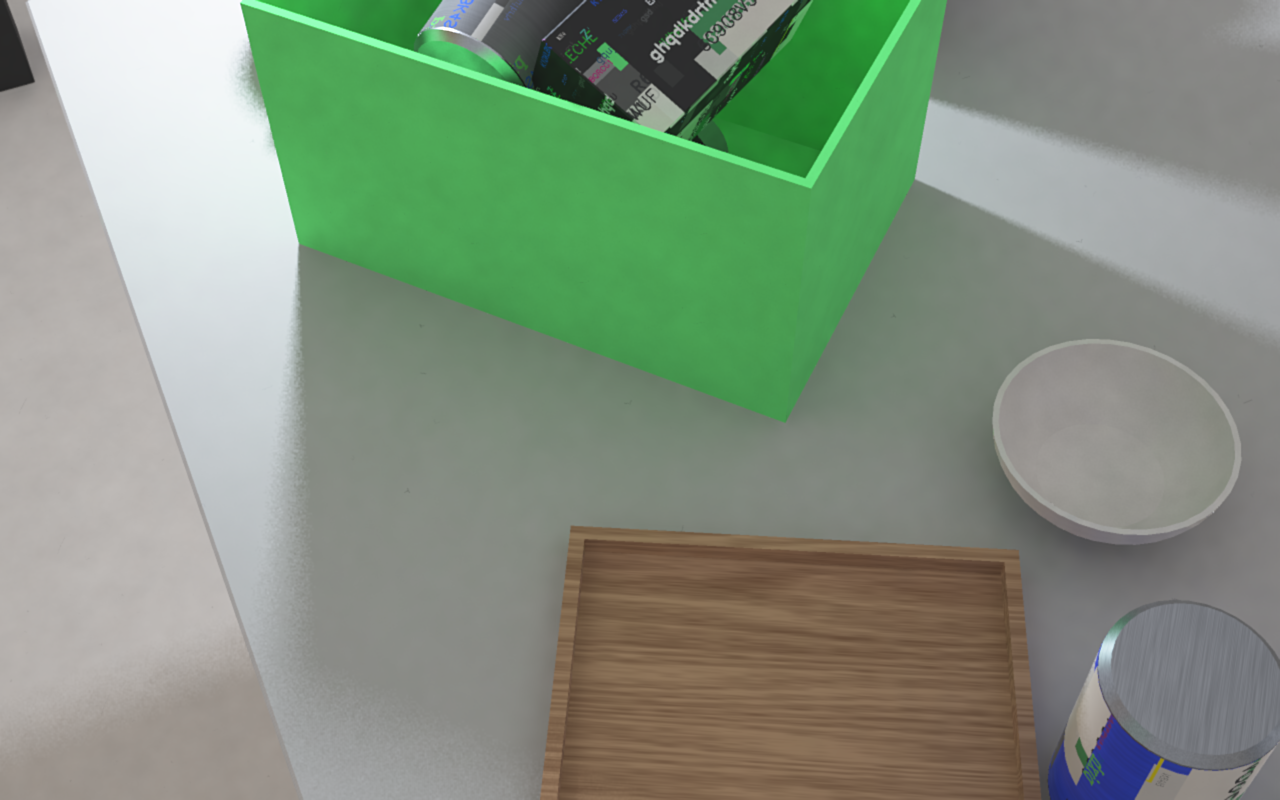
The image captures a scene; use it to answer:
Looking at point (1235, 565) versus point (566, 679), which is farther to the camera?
point (1235, 565)

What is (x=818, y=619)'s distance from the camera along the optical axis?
2.523 feet

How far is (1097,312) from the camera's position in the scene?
35.08 inches

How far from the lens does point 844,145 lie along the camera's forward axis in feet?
2.439

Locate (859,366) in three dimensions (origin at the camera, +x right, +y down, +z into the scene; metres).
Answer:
(0.118, -0.018, 0.868)

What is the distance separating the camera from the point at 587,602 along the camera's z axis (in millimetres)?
775

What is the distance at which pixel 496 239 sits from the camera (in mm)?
840

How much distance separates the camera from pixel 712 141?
2.900ft

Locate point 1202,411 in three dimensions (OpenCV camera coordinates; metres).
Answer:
(0.282, 0.006, 0.812)

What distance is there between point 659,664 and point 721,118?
375 mm

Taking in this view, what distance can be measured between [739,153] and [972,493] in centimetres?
26.7

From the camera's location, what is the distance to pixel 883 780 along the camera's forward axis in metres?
0.718

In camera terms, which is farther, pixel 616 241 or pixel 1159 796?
pixel 616 241

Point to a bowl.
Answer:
(1115, 441)

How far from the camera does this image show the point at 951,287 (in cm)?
90.3

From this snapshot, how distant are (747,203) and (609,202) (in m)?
0.076

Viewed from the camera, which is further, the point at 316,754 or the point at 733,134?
the point at 733,134

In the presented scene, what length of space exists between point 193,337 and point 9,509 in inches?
40.05
